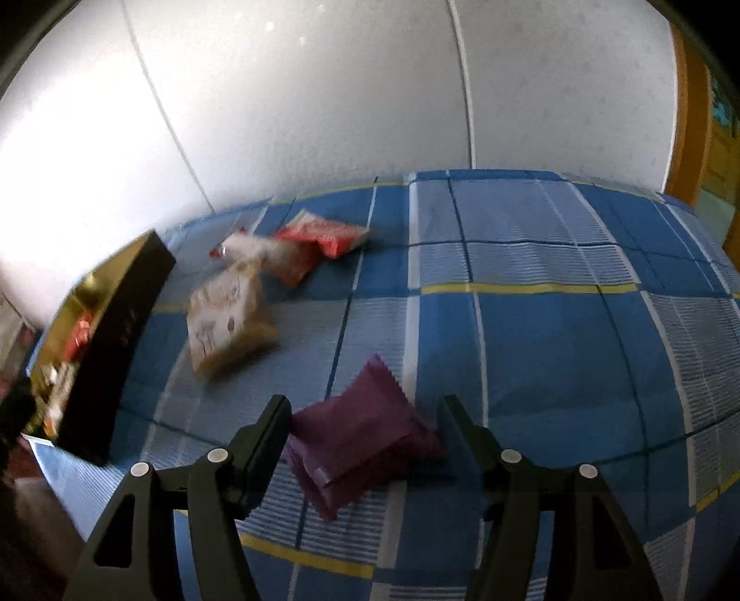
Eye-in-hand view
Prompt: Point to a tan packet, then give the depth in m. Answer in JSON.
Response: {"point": [229, 314], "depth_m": 0.165}

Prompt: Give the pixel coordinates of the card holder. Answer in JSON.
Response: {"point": null}

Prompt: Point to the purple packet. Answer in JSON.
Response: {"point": [360, 439]}

